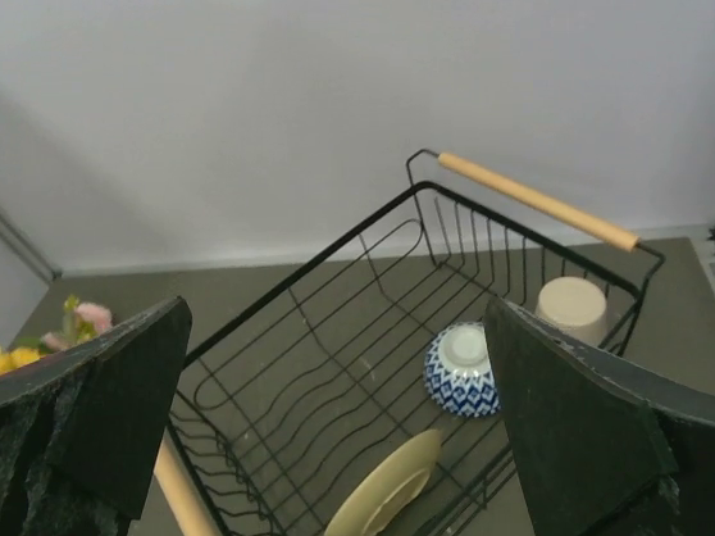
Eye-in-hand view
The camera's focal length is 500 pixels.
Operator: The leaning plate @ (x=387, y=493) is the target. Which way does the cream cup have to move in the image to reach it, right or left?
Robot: left
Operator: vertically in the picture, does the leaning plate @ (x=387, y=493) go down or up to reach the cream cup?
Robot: up
